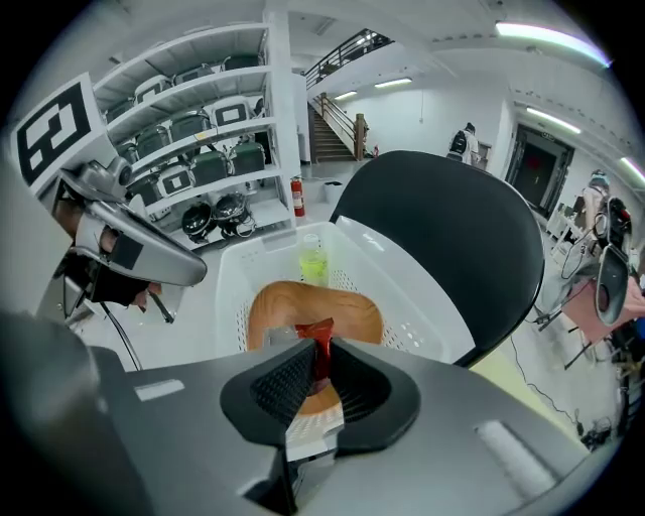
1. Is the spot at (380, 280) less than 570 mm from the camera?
yes
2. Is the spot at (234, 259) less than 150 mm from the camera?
no
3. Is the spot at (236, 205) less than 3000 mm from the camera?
yes
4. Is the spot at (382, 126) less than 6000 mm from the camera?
yes
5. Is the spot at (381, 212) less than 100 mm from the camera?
no
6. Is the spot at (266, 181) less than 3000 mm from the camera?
yes
